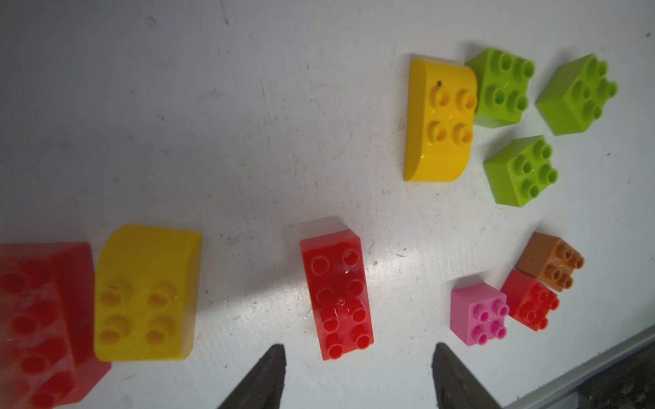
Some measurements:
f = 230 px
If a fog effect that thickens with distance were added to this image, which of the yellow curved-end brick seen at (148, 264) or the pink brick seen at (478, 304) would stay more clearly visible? the yellow curved-end brick
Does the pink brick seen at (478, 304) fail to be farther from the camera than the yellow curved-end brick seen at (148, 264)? no
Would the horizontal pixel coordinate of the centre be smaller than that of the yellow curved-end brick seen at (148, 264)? no
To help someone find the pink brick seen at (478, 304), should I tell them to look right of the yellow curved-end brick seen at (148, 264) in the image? yes
